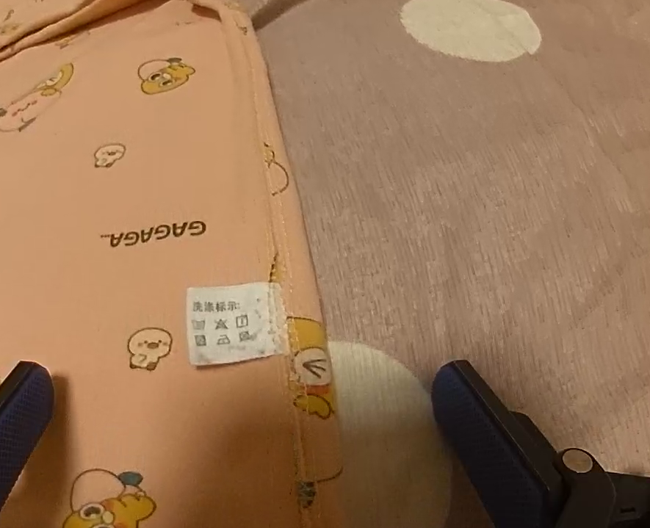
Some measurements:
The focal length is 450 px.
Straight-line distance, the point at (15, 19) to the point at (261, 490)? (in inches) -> About 12.6 inches
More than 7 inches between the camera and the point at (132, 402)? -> No
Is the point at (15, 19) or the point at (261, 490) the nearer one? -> The point at (261, 490)
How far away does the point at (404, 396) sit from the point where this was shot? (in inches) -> About 3.8 inches
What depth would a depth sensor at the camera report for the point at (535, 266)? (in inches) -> About 4.3 inches
